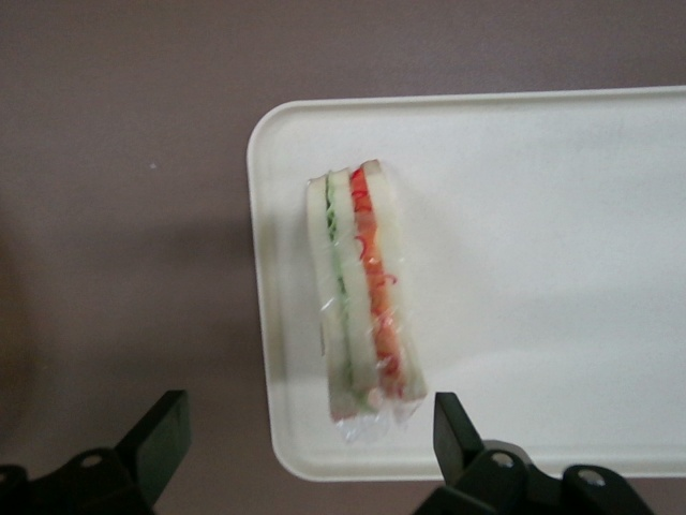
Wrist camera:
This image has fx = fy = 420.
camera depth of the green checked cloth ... green checked cloth not visible
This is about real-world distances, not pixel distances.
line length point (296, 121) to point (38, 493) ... 220 mm
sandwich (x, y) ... (362, 290)
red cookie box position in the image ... no red cookie box visible
